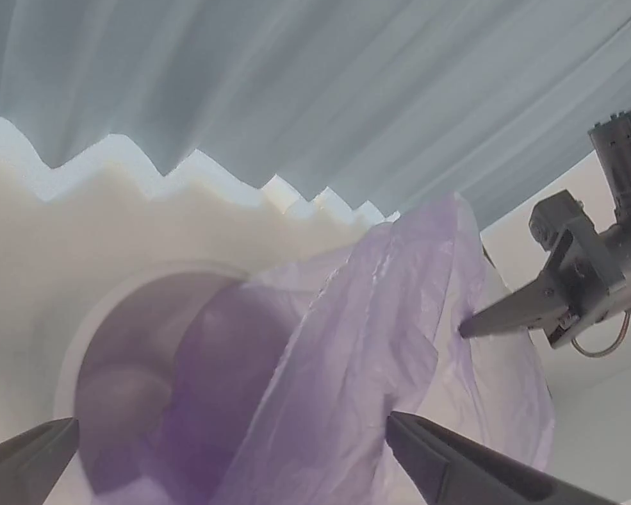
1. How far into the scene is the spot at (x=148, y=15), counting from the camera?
Its depth is about 328 millimetres.
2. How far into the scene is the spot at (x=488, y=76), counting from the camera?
Its depth is about 732 millimetres.
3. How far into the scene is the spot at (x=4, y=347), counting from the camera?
Its depth is about 261 millimetres.
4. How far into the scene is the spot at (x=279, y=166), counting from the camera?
Its depth is about 682 millimetres.
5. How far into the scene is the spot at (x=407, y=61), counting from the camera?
Its depth is about 608 millimetres.
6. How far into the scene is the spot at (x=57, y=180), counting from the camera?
Its depth is about 415 millimetres.
